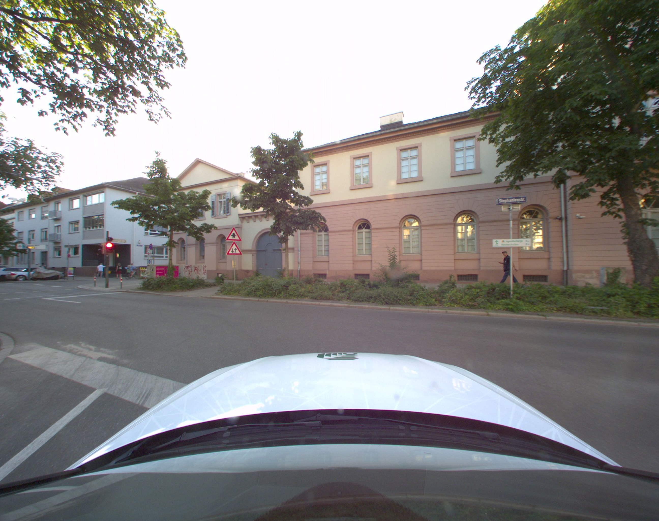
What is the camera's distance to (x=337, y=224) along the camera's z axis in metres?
17.0

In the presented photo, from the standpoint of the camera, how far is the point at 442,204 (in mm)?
14424

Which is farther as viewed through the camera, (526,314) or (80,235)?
(80,235)

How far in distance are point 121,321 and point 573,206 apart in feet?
60.2

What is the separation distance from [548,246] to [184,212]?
19.5 m

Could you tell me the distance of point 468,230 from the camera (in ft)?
46.9

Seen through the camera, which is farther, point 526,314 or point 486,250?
point 486,250

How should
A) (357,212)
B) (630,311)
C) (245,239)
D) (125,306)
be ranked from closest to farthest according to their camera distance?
(630,311) → (125,306) → (357,212) → (245,239)

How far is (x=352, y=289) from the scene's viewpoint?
33.7ft

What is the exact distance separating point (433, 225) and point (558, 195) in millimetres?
5827

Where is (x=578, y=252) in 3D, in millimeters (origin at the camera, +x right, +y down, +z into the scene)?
(11409, -310, 11531)

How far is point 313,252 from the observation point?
707 inches

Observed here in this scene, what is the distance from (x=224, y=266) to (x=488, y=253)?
19744 millimetres

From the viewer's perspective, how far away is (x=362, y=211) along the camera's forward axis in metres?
16.3

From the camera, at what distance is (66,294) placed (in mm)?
14236

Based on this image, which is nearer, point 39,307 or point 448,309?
point 448,309

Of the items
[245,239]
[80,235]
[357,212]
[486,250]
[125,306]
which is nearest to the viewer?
[125,306]

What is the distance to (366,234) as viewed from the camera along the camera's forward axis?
1671 cm

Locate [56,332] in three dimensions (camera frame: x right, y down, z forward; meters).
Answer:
(-6.56, 1.71, 5.82)

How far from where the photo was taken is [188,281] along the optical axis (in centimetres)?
1566

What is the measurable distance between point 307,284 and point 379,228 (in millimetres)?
6204

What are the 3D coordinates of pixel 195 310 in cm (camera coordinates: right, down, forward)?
(-480, 176, 852)

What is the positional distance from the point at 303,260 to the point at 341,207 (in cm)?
464
